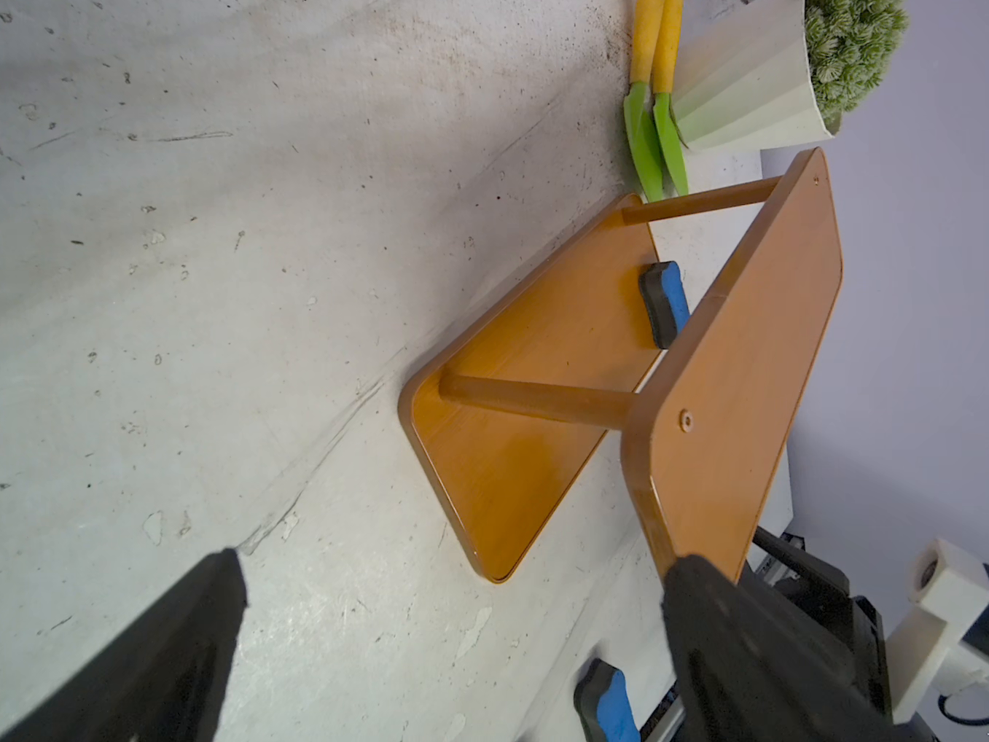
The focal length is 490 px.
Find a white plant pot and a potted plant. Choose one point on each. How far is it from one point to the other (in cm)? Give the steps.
White plant pot: at (742, 102), depth ≈ 44.8 cm
Potted plant: at (780, 65), depth ≈ 41.3 cm
Offset across the image ≈ 2.1 cm
Depth offset = 44.8 - 41.3 = 3.5 cm
Distance = sqrt(offset across the image^2 + depth offset^2) = sqrt(2.1^2 + 3.5^2) = 4.1 cm
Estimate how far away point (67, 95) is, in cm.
18.1
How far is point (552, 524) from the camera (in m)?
0.350
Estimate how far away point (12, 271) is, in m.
0.169
